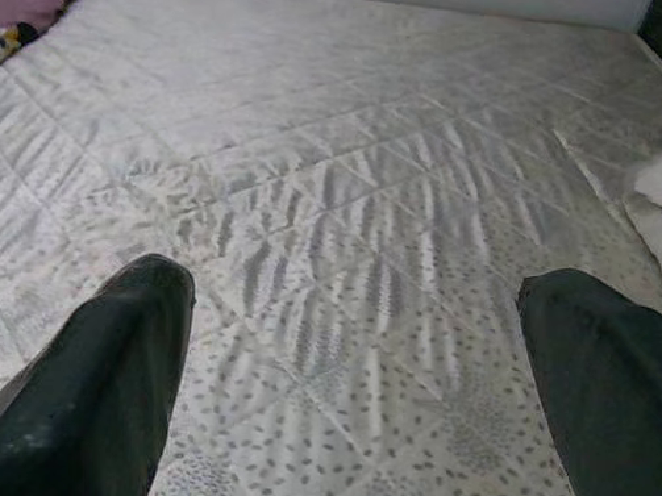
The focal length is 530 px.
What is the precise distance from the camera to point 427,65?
3.450 feet

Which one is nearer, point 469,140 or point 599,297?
point 599,297

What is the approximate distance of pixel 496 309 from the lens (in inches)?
23.42

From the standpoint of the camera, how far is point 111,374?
0.06 meters

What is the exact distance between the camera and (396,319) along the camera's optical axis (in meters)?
0.57

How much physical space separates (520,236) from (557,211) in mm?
93

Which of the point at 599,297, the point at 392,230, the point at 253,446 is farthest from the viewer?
the point at 392,230

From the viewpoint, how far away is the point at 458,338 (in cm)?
55.8

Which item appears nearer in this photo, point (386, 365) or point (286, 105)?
point (386, 365)

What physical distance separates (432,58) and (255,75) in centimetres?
36.8

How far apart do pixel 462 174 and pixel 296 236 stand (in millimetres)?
288

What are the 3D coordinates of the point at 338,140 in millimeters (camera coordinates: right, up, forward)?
(11, 163, 818)

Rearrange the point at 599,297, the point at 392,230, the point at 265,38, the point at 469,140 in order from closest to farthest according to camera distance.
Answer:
the point at 599,297, the point at 392,230, the point at 469,140, the point at 265,38

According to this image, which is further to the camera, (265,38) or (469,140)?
(265,38)

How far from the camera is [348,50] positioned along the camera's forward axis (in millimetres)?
1064

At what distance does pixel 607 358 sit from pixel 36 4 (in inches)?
46.85

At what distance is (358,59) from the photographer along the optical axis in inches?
40.87

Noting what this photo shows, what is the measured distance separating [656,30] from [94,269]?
1268 millimetres

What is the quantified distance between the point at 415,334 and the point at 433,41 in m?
0.80

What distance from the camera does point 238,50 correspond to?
1.01 m

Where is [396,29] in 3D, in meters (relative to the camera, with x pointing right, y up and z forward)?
(0.141, 0.471, 1.173)

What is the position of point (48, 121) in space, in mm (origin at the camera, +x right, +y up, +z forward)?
(-412, 184, 772)

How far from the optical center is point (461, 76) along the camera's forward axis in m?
1.03
